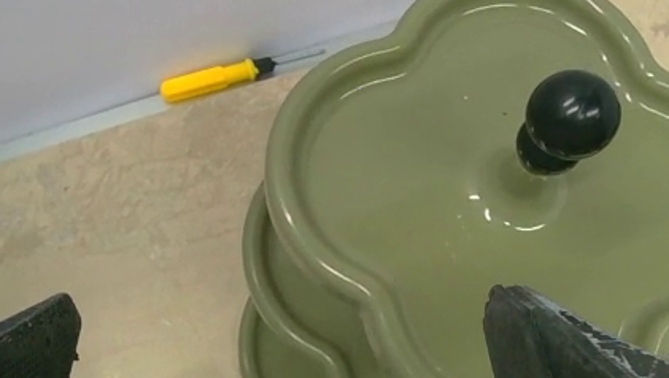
Given point <134, 340> and point <386, 154>, the farther one from the lens is point <134, 340>.
In this photo, of the yellow screwdriver at <207, 81> and point <549, 221>, the more distant one is the yellow screwdriver at <207, 81>.
From where the picture was taken, point <251, 251> is about 38 cm away.
The camera is separated from point <186, 259> by 52 cm.
Point <67, 51> is at a depth of 52 cm.
